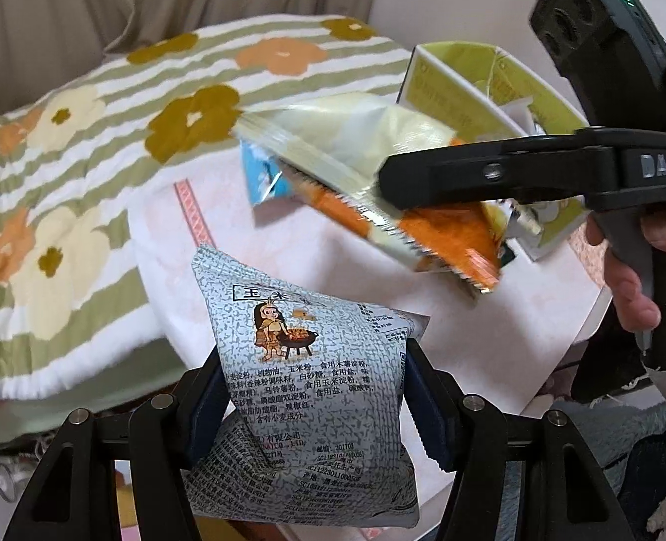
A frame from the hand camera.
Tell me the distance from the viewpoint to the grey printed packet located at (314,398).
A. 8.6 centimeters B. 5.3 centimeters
A. 8.6 centimeters
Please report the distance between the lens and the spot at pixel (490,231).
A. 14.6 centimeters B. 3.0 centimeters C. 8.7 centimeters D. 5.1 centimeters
A. 14.6 centimeters
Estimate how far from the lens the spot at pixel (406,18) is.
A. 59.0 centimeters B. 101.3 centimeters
B. 101.3 centimeters
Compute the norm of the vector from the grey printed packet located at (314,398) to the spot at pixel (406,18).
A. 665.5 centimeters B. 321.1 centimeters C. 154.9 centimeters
C. 154.9 centimeters
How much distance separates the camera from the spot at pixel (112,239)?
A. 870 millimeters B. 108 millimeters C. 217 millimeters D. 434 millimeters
D. 434 millimeters
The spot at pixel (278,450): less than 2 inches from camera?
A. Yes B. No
B. No
